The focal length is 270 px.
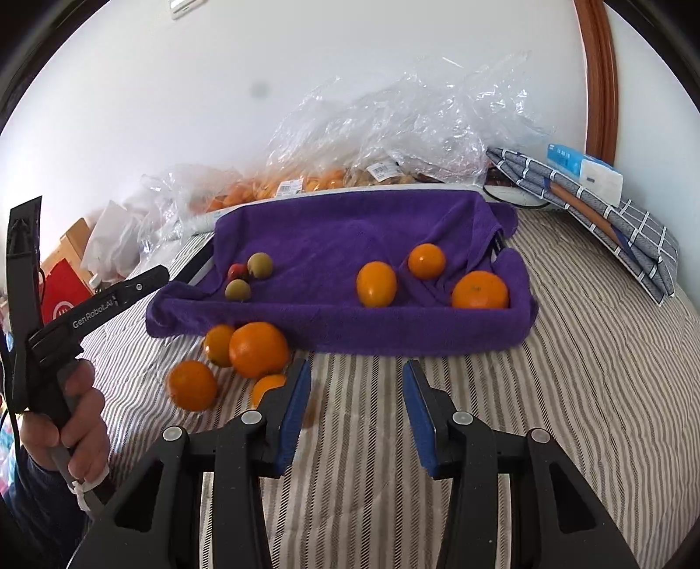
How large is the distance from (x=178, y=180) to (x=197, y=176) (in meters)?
0.064

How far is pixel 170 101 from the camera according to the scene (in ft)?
1.173

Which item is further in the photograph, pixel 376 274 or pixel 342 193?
pixel 342 193

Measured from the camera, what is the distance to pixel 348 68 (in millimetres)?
341

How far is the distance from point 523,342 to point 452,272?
88 mm

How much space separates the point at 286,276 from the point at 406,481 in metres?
0.213

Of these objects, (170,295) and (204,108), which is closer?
(170,295)

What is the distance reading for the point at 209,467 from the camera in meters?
0.062

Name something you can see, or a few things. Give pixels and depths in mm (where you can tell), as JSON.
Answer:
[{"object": "tissue box", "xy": [584, 173]}, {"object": "folded checked cloth", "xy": [613, 218]}, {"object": "small red fruit", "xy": [236, 272], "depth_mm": 257}, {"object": "purple towel", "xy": [341, 324], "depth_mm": 174}]

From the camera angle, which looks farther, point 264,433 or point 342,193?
point 342,193

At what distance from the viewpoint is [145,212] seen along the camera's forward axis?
21.71 inches

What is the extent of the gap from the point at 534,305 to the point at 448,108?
293mm

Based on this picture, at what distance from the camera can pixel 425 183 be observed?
14.30 inches

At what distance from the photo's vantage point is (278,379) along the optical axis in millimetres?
154

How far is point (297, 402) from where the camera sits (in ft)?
0.299

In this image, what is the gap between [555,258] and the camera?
0.232m

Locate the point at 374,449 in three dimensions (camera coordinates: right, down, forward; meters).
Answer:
(0.011, 0.087, 0.136)

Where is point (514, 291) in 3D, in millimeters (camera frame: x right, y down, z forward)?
(114, -5, 169)
